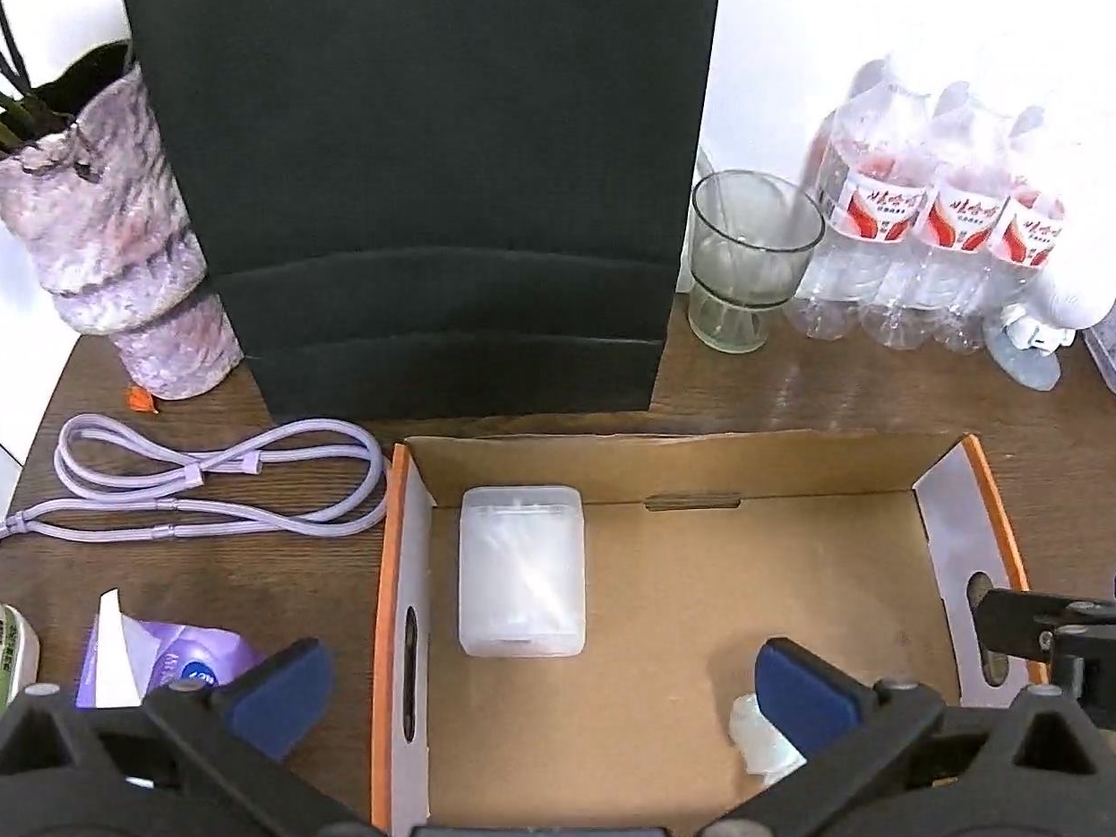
### If the vase had to be moved to sit on the centre marker, should it go right or left?
A: left
B: right
B

### Which side of the image has the purple tissue pack in it, left or right?
A: left
B: right
A

